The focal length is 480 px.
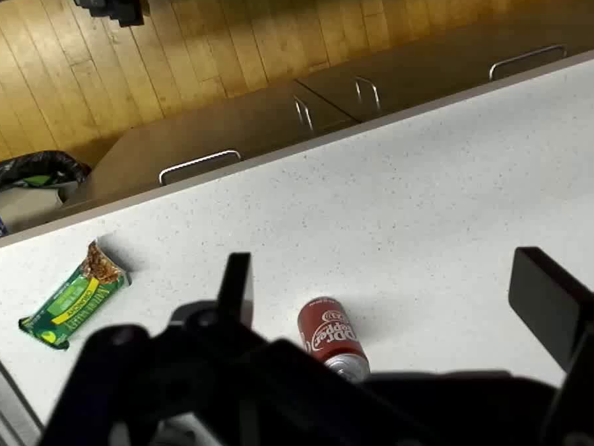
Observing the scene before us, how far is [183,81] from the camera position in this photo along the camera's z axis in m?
1.240

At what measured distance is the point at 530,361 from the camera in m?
0.640

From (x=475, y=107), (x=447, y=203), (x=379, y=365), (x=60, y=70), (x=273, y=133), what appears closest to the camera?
(x=475, y=107)

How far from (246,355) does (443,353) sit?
0.568 meters

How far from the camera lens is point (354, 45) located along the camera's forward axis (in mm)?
1274

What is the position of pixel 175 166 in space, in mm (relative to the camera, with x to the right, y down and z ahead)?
(-149, -69, 588)

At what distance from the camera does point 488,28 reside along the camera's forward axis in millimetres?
1029

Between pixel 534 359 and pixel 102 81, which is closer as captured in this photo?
pixel 534 359

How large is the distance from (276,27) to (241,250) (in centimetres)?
88.3

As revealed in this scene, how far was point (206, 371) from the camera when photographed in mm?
105

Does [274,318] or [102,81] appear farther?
[102,81]

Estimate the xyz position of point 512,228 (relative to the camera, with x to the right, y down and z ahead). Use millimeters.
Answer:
(248, 7, 558)

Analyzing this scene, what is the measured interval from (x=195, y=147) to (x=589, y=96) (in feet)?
1.759

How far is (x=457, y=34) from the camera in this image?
1118mm

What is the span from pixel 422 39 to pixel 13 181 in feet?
3.360

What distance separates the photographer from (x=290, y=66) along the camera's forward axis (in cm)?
126.9

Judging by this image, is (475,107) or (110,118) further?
(110,118)

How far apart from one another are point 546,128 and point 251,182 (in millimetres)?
320

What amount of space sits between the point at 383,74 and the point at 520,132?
42.3 cm

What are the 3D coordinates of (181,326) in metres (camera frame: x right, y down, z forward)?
(-0.027, 0.025, 0.114)

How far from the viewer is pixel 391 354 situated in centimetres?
59.8

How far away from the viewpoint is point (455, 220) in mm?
542

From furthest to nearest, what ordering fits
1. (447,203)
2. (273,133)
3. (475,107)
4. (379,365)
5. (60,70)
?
(60,70)
(273,133)
(379,365)
(447,203)
(475,107)
